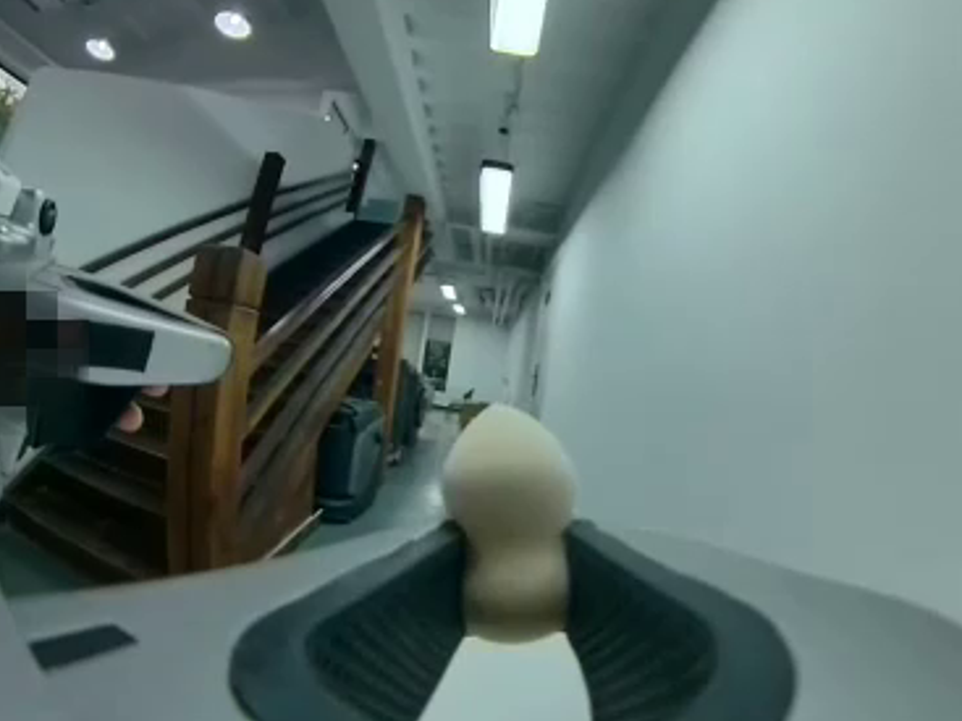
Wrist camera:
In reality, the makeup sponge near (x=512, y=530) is 1.2 in wide.
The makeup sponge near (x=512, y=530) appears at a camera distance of 3.8 in.
